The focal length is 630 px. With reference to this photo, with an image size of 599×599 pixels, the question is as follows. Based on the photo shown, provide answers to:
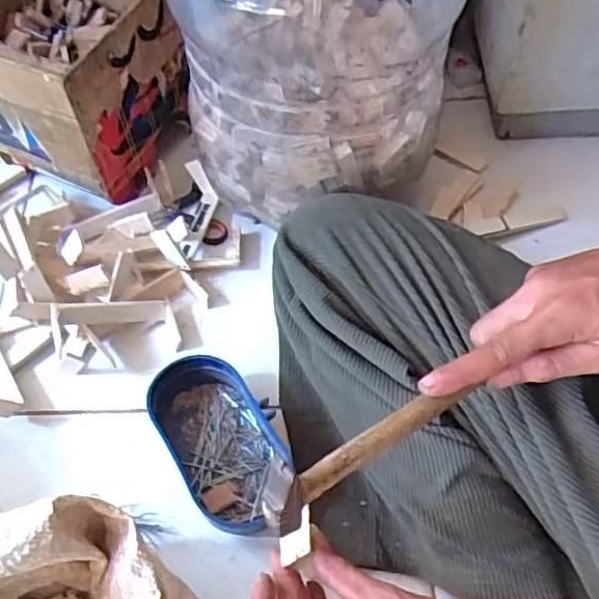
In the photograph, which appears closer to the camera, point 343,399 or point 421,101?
point 343,399

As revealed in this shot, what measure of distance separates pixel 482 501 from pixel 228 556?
0.666 ft

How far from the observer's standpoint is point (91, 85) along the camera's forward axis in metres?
0.572

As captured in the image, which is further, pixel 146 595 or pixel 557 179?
pixel 557 179

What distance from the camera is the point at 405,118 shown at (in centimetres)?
55.6

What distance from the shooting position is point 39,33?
0.634 metres

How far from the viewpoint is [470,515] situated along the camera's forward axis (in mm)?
440

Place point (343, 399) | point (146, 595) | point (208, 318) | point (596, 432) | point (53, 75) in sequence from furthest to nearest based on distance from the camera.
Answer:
1. point (208, 318)
2. point (53, 75)
3. point (343, 399)
4. point (596, 432)
5. point (146, 595)

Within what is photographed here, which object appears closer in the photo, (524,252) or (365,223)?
(365,223)

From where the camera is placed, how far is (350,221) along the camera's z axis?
0.504 metres

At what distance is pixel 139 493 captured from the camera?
519 mm

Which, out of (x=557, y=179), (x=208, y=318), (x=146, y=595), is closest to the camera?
(x=146, y=595)

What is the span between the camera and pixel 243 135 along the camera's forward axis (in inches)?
21.74

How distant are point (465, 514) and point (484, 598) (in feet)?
0.186

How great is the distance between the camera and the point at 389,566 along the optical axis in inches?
18.85

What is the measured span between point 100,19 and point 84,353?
337 mm

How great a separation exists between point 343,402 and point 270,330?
141 mm

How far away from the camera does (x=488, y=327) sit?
40.9 cm

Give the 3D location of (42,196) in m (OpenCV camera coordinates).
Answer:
(-0.270, -0.107, 0.665)

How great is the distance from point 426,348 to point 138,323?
27.7 centimetres

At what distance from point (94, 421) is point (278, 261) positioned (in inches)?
8.68

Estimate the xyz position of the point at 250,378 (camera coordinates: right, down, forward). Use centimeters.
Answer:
(-4.5, 7.3, 57.3)

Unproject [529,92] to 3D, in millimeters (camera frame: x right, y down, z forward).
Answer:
(231, -206, 661)
